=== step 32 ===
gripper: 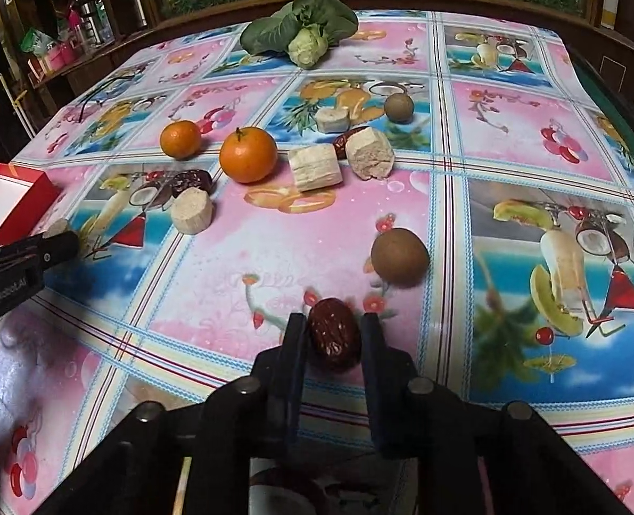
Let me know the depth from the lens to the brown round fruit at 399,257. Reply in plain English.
That's 12.8 cm.
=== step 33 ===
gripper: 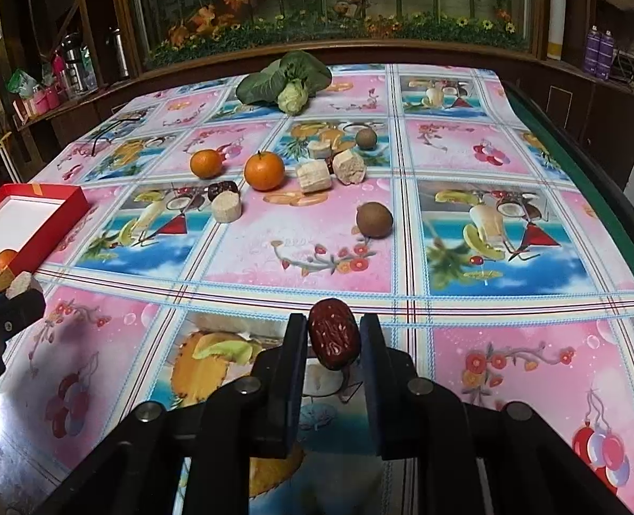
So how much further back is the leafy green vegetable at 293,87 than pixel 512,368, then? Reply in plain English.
25.7 cm.
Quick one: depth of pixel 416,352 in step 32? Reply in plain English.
12.2 cm, roughly.
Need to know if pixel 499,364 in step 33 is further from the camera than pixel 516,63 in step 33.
no
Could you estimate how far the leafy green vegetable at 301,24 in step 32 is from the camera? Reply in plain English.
About 28.7 cm from the camera.
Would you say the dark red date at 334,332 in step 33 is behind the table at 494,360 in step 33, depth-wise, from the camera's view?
no
